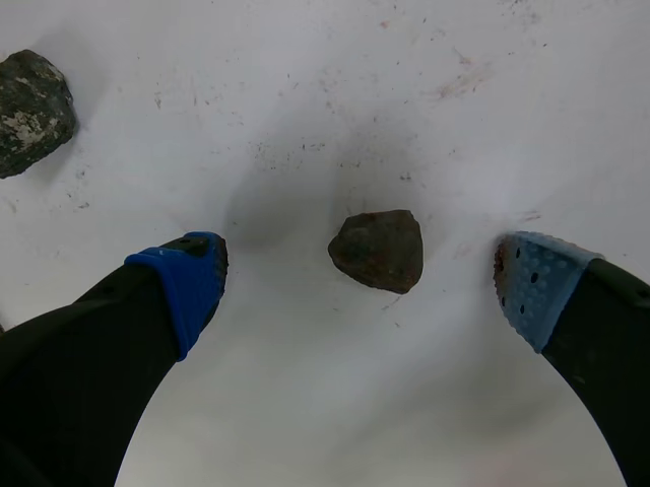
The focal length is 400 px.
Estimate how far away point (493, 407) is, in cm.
14.5
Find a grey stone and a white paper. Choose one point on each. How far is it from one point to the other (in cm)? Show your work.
Grey stone: pixel (30, 113), depth ≈ 9.2 cm
White paper: pixel (427, 91), depth ≈ 9.8 cm
Difference in the image plane ≈ 9.4 cm
Depth difference = 9.8 - 9.2 = 0.6 cm
Distance = √(difference in the image plane² + depth difference²) = √(9.4² + 0.6²) = 9.4 cm
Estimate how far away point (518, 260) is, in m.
0.105
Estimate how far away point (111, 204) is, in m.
0.118
